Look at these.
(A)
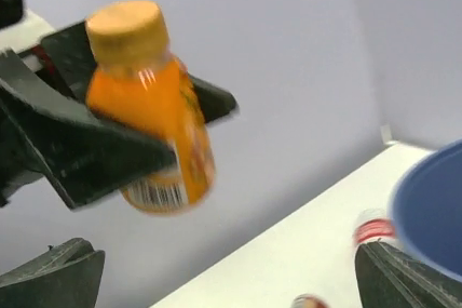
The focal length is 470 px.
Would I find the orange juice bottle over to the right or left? Left
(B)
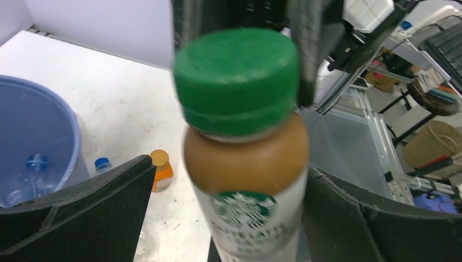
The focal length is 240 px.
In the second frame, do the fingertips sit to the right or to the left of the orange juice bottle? Right
